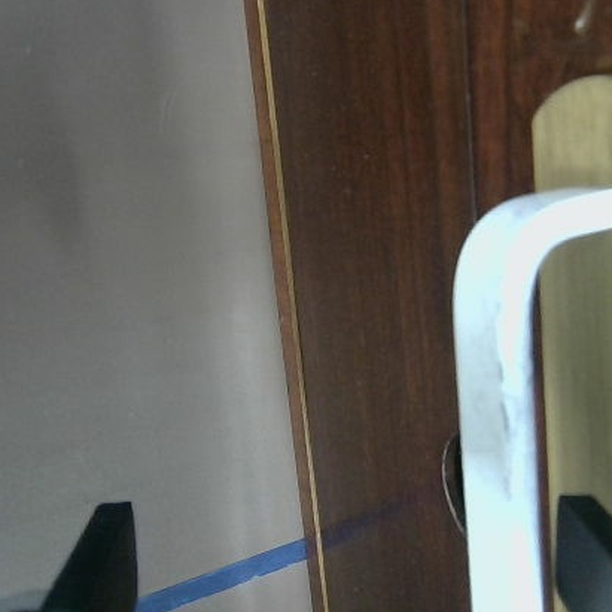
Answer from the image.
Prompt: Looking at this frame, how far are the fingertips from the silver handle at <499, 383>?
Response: approx. 2 inches

